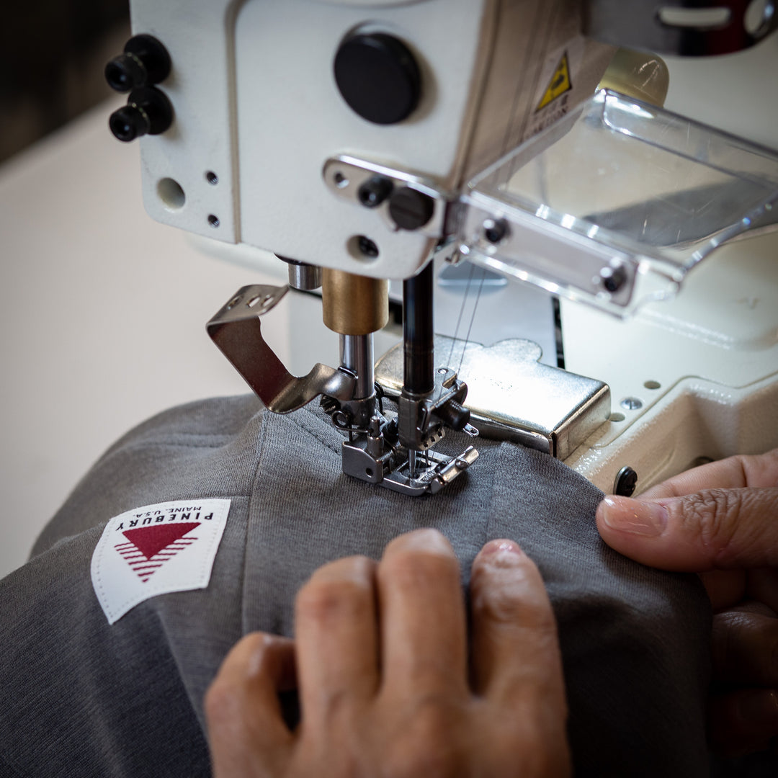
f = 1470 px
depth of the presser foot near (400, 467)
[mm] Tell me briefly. In camera coordinates, the presser foot near (400, 467) has a depth of 370 millimetres.
